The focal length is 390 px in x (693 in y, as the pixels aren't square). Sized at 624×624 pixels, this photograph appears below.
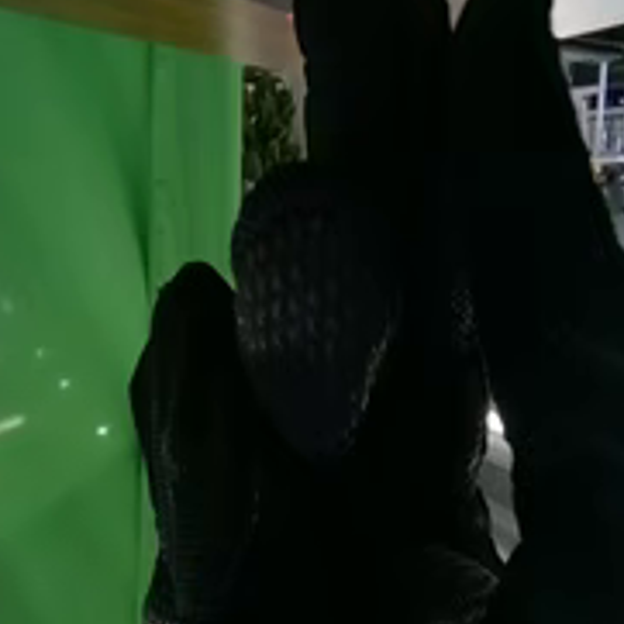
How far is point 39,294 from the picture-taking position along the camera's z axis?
3.230 ft

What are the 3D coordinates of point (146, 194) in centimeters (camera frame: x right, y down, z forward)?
(-51.3, -20.5, 121.0)

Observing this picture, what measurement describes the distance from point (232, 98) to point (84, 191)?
0.58 metres

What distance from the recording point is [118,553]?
3.988 ft

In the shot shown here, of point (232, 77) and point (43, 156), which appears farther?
point (232, 77)

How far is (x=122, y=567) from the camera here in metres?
1.23

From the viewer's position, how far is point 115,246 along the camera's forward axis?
1.14m

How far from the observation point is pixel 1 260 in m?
0.91

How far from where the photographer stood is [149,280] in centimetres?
124.0

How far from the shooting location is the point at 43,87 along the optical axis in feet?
3.14

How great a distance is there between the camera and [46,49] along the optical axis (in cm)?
96.0

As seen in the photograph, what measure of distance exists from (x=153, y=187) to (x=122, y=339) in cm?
28.1

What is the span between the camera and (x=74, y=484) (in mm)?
1089

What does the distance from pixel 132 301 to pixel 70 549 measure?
1.400 feet

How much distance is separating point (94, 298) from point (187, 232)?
0.33m

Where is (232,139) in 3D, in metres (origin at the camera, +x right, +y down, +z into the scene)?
(-0.297, -0.364, 1.465)

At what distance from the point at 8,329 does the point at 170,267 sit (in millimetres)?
456

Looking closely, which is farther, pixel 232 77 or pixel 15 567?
pixel 232 77

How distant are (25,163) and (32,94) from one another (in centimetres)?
9.5

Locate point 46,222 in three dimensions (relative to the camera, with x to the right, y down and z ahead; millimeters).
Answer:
(-670, -127, 984)
